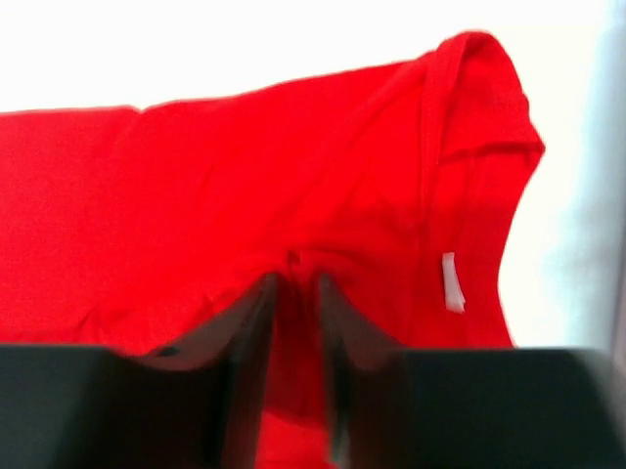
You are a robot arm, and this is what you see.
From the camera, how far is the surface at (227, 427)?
That's 8.1 cm.

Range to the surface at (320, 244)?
Approximately 19.6 cm.

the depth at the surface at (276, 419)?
I'd estimate 19.6 cm.

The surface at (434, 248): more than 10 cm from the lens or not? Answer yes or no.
Yes.

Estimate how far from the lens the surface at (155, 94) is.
Somewhere near 21.9 cm.

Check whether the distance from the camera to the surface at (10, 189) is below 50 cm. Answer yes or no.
Yes.

